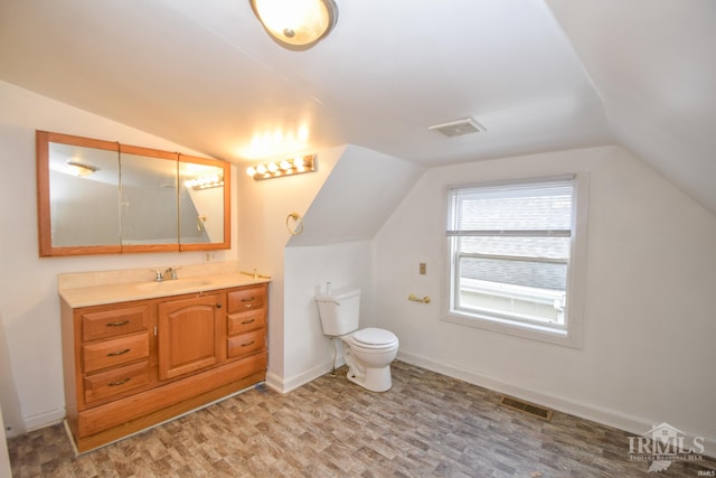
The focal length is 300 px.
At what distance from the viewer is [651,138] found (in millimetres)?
1459

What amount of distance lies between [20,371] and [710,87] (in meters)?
3.59

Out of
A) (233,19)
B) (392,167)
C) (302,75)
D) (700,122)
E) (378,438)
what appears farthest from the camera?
(392,167)

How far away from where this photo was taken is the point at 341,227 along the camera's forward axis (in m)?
2.86

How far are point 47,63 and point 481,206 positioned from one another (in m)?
3.09

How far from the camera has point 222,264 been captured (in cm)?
293

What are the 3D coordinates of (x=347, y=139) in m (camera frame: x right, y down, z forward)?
(-0.07, -0.69, 2.10)

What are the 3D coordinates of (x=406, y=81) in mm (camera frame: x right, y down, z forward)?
(225, -731, 1410)

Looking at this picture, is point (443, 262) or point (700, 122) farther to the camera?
point (443, 262)

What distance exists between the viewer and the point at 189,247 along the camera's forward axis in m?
2.66

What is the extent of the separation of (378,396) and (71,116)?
3102 millimetres

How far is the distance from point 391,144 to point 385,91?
28.2 inches

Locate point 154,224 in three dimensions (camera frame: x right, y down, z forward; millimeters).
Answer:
(-1673, -120, 2508)

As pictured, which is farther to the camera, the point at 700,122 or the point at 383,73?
the point at 383,73

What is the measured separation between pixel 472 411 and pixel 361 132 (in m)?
2.20

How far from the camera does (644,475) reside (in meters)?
1.73

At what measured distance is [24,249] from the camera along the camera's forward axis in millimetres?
1998

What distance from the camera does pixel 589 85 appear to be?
1.32 meters

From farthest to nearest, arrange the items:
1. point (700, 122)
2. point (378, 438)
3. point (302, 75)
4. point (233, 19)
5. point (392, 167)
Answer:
point (392, 167) → point (378, 438) → point (302, 75) → point (233, 19) → point (700, 122)

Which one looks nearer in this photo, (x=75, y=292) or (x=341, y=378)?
(x=75, y=292)

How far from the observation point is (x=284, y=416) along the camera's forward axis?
7.33ft

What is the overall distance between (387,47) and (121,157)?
2239mm

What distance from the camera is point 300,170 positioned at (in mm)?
2379
